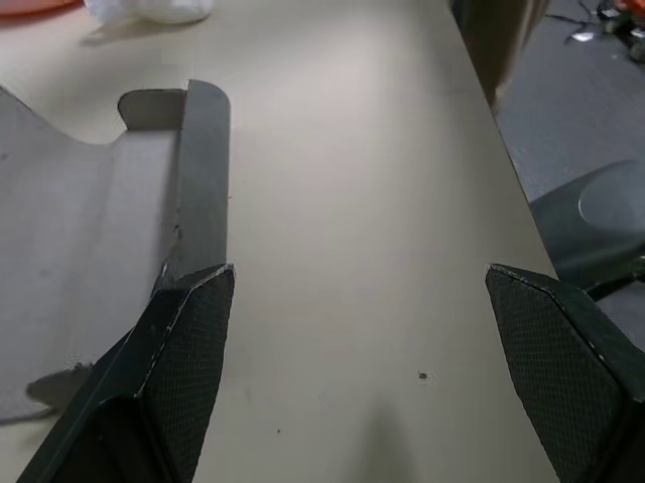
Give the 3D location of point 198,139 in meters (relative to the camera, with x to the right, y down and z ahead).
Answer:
(-0.053, -0.044, 0.170)

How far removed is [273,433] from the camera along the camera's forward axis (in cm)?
12.5

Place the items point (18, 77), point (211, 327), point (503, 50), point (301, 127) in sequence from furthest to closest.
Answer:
point (503, 50)
point (18, 77)
point (301, 127)
point (211, 327)

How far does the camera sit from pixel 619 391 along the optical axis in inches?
2.22

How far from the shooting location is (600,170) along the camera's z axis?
346 millimetres

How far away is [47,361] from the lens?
15.3 cm

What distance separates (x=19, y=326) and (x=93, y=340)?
3.6 cm

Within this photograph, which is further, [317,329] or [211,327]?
[317,329]

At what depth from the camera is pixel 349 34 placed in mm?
275

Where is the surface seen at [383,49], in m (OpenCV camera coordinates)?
(0.040, -0.126, 0.260)

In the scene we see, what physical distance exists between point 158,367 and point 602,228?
14.35 inches

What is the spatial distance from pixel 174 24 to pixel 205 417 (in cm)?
32.8

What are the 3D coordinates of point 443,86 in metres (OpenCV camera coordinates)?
(0.071, -0.092, 0.233)

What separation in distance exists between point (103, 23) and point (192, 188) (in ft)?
0.820

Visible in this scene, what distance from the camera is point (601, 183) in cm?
33.5

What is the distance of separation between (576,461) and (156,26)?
0.369 meters

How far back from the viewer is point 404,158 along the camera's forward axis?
19.9 cm

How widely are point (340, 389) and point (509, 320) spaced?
0.213 ft

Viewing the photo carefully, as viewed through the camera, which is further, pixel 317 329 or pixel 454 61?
pixel 454 61

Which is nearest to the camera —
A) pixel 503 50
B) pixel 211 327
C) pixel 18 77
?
pixel 211 327

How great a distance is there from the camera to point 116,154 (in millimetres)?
222

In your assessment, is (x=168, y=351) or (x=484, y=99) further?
(x=484, y=99)

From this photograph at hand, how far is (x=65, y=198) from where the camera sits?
8.10 inches
